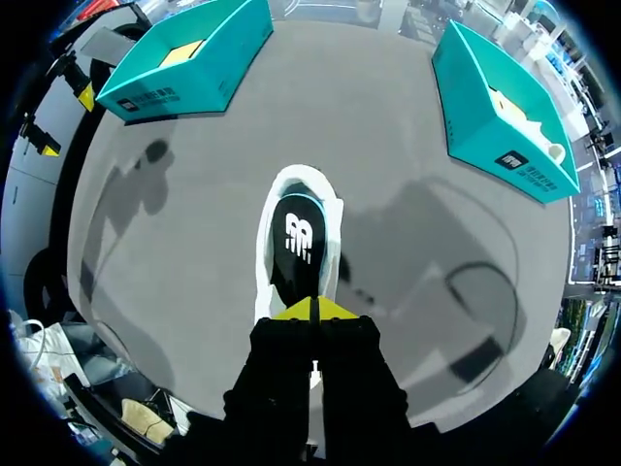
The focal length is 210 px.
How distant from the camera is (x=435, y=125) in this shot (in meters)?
0.299

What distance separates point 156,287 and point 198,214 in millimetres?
166

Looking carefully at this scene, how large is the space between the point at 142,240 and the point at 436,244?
0.516 m

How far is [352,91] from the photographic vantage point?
31.0cm

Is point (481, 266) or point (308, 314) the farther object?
point (481, 266)

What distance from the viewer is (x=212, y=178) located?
298 mm

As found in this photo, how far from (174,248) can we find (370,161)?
0.347 metres

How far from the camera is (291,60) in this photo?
12.81 inches

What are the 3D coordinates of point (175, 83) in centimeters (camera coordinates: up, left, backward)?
(23.0, 22.8, -21.7)

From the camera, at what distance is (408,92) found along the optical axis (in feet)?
1.011

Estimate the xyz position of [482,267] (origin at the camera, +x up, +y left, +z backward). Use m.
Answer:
(-0.077, -0.295, -0.267)

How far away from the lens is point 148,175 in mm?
306

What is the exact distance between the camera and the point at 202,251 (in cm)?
28.4

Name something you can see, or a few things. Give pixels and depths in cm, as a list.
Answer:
- smooth black insole (294, 244): 20.5 cm

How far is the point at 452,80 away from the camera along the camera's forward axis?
246 millimetres

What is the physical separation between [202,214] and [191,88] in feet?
0.707

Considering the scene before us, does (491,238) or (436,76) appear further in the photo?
(436,76)
